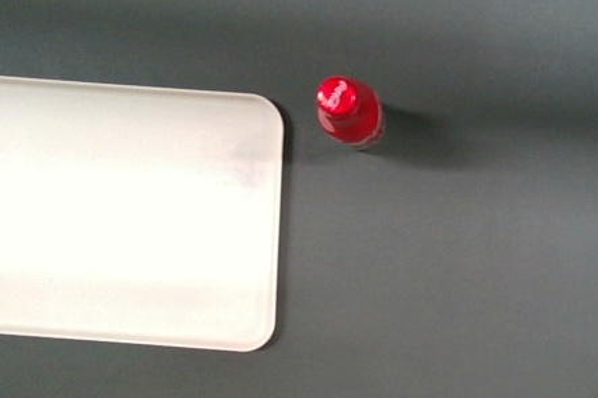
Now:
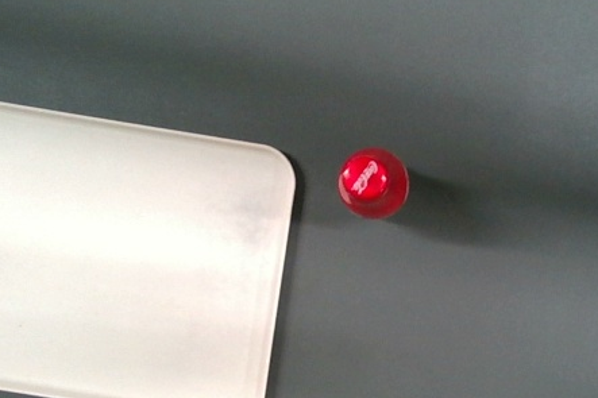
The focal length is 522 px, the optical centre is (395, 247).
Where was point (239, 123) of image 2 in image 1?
[227, 76]
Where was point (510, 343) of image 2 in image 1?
[492, 256]
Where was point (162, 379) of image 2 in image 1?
[182, 316]
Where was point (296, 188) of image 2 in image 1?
[285, 131]
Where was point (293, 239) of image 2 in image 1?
[286, 179]
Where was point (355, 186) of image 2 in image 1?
[329, 104]
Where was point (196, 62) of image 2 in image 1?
[182, 24]
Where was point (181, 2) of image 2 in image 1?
out of view
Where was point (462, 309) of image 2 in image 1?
[445, 229]
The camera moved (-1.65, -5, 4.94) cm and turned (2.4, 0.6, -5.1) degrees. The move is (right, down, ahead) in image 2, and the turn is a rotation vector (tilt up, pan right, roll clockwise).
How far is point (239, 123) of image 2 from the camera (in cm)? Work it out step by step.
In image 1: (227, 76)
Lens distortion: small
With the camera's turn undone = (227, 76) rotated by (-2.4, -0.6, 5.1) degrees = (238, 85)
Parallax in y = 85 - 123 = -38 px
Pixels from centre = 85 - 247 = -162 px
Depth = (focal length · move down - pixels from centre · move ahead) / parallax = (522 · (-5) - (-162) · 4.94) / (-38) = (-2610 - (-800.28)) / (-38) = -1809.72 / (-38) = 47.6 cm
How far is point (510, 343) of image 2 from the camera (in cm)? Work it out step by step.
In image 1: (492, 256)
Lens distortion: small
With the camera's turn undone = (492, 256) rotated by (-2.4, -0.6, 5.1) degrees = (484, 286)
Parallax in y = 286 - 343 = -57 px
Pixels from centre = 286 - 247 = 39 px
Depth = (focal length · move down - pixels from centre · move ahead) / parallax = (522 · (-5) - 39 · 4.94) / (-57) = (-2610 - 192.66) / (-57) = -2802.66 / (-57) = 49.2 cm
